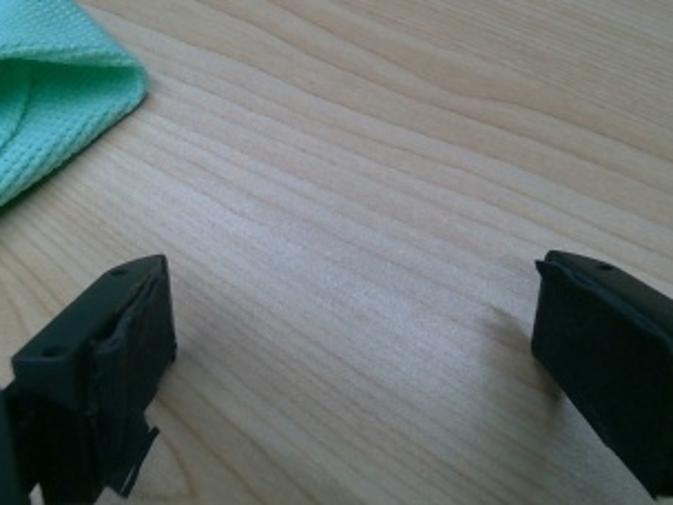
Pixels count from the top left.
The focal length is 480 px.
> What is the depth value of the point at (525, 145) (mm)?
That's 134 millimetres.
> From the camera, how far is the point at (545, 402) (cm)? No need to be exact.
I'd estimate 10 centimetres.
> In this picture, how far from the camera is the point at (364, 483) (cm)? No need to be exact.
9 centimetres or so.
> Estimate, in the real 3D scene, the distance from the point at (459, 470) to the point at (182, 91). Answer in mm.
121 millimetres
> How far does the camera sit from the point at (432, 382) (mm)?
The point at (432, 382) sits about 103 millimetres away.
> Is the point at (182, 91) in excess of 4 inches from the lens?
Yes.
